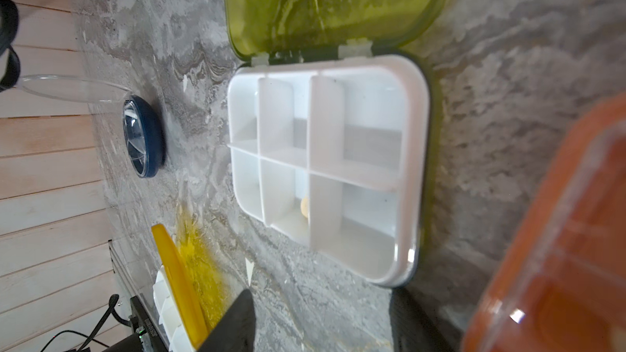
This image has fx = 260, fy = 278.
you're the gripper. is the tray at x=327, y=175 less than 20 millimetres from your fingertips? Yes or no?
no
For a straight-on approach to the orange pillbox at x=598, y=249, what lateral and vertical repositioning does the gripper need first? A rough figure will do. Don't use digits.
fifty-five millimetres right, then forty-eight millimetres up
